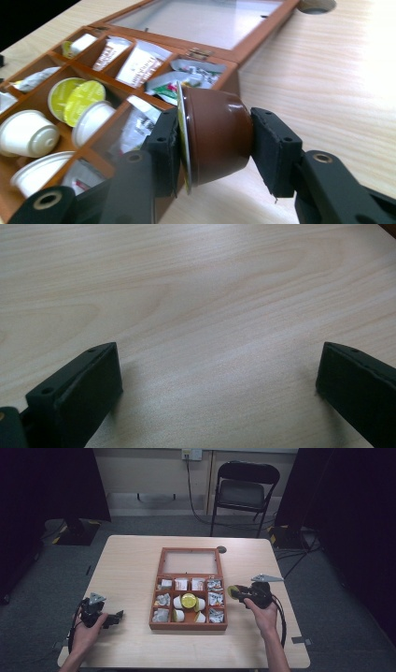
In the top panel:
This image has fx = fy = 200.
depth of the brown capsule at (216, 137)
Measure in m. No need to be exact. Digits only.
0.08
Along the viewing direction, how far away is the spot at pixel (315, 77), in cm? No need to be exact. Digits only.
21
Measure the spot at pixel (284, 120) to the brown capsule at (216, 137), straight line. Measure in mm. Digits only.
131
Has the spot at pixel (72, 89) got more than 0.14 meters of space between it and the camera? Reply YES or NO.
YES
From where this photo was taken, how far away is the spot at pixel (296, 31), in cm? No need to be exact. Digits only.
26
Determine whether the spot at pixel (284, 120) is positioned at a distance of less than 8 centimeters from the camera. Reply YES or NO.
NO
